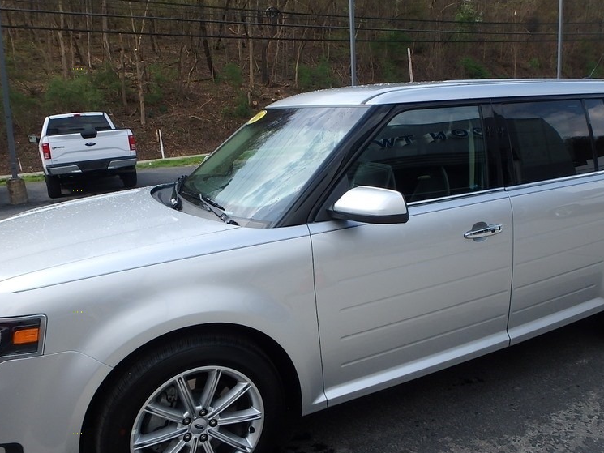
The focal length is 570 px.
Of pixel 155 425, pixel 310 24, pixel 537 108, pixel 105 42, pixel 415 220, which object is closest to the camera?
pixel 155 425

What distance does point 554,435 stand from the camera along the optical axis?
2887 millimetres

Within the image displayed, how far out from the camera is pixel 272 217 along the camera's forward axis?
2631 millimetres

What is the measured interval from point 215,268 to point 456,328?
1.40 meters

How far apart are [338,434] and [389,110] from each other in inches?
68.1

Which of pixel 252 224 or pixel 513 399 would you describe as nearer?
pixel 252 224

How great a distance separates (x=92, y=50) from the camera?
99.2ft

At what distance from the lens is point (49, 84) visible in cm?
2610

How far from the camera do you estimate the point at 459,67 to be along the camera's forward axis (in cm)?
4181

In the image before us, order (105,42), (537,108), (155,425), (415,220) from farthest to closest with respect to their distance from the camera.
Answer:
(105,42) → (537,108) → (415,220) → (155,425)

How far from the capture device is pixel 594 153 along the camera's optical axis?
3.58m

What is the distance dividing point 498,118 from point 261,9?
106ft

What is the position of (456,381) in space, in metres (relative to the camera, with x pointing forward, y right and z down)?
(3.52, 0.96, 0.97)

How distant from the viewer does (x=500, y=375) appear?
3.56m

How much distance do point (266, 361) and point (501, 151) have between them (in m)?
1.79

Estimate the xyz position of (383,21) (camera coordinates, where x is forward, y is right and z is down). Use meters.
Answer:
(38.50, 5.59, -14.12)

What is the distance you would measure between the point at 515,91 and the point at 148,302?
2408 mm

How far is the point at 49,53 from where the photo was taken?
91.8 feet

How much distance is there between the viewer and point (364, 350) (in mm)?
2754

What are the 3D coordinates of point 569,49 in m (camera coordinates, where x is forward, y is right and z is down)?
(50.37, 24.40, -16.20)

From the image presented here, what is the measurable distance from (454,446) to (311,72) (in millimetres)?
32538

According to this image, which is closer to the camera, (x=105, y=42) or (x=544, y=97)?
(x=544, y=97)

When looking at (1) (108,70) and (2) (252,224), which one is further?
(1) (108,70)
